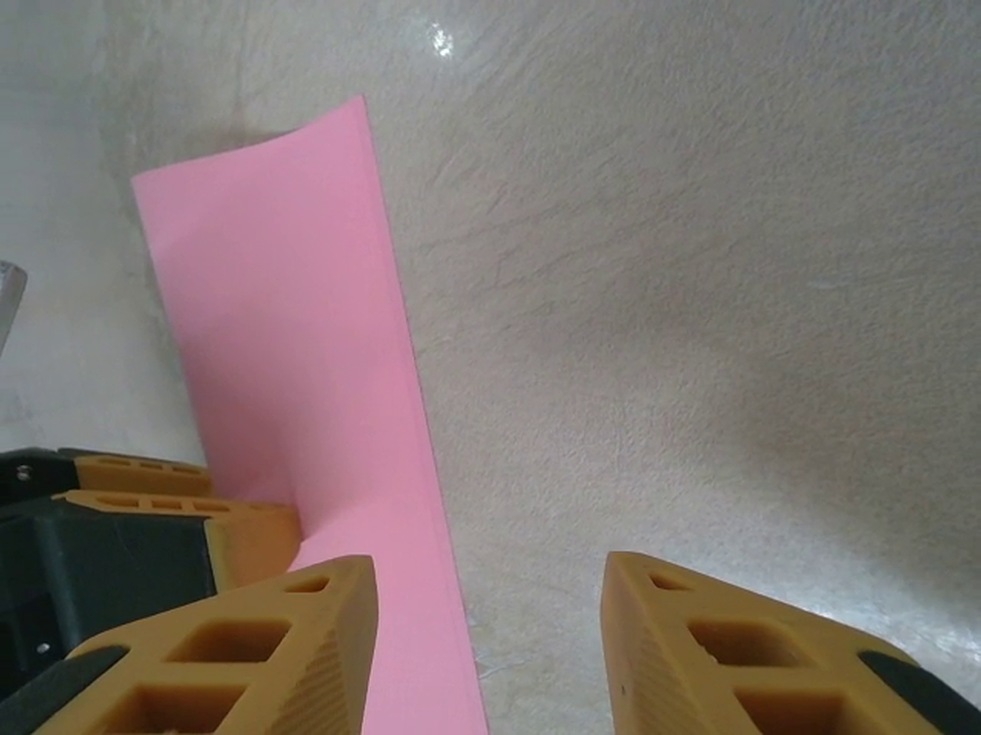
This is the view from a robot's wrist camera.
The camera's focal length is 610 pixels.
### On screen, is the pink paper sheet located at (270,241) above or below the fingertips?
above

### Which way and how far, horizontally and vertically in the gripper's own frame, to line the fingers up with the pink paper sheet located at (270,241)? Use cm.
left by 6.9 centimeters, then up by 2.3 centimeters

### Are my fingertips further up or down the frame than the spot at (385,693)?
up

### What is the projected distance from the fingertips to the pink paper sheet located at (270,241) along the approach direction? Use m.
about 0.113 meters

